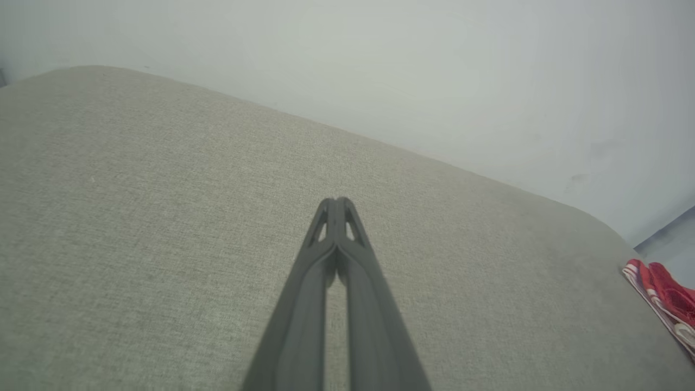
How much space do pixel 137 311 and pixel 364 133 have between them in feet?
1.830

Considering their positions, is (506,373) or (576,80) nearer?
(506,373)

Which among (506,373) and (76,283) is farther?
(506,373)

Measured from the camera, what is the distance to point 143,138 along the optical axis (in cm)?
27.0

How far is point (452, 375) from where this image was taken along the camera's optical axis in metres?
0.193

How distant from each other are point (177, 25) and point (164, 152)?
0.404 meters

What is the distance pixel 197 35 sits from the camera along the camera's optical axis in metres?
0.522

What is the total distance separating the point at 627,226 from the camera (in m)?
0.854

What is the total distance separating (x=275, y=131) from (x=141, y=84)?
0.645ft

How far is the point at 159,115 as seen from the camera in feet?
1.021

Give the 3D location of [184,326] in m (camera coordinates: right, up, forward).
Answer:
(-0.098, -0.086, 0.159)

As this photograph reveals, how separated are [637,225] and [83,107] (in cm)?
141.3

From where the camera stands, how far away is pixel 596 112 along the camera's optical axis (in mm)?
621

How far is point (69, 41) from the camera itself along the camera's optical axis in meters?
0.524

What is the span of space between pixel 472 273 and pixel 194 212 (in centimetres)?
27.0

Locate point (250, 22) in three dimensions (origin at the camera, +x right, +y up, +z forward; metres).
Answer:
(-0.183, 0.314, 0.509)

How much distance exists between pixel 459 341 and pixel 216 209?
230mm

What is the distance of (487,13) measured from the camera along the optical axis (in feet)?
1.644

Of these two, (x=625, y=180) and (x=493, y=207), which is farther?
(x=625, y=180)

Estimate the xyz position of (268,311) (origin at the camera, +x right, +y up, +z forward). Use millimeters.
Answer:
(-52, -86, 180)

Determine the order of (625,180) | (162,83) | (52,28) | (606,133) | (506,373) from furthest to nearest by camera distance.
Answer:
(625,180) > (606,133) > (52,28) > (162,83) > (506,373)

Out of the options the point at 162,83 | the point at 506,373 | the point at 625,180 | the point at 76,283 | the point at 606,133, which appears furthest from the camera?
the point at 625,180

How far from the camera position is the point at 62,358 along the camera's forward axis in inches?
5.08
